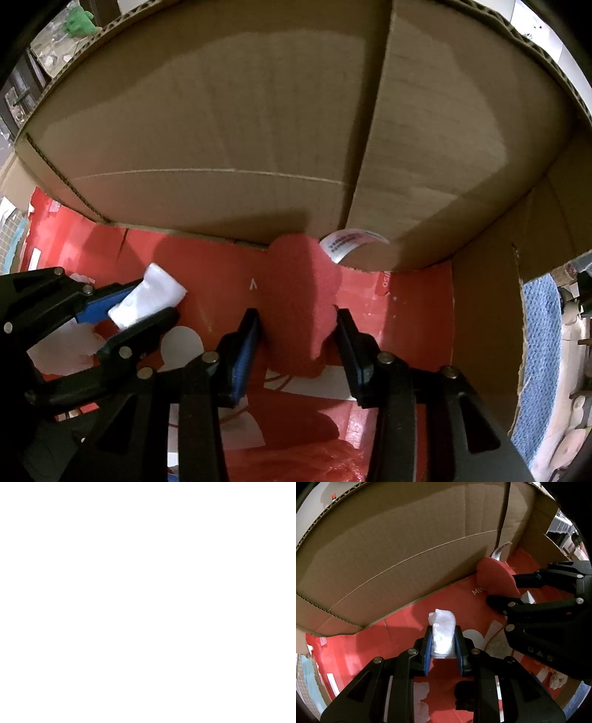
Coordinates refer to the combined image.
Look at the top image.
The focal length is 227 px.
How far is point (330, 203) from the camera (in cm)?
8.9
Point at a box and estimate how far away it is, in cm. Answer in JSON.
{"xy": [237, 123], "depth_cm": 5.9}
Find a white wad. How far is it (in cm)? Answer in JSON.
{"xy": [148, 299], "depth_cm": 11.0}
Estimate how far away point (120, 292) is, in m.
0.103
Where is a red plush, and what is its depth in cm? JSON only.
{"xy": [300, 297], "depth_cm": 9.8}
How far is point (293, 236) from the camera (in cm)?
10.9
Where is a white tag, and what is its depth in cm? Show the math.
Location: (352, 243)
Endpoints: (324, 252), (374, 232)
Size in pixels = sqrt((374 - 324)^2 + (252 - 232)^2) = 54 px
Real size: about 2.6 cm
Distance from the camera = focal length * real size / size in pixels = 227 * 2.6 / 54 = 10.9 cm
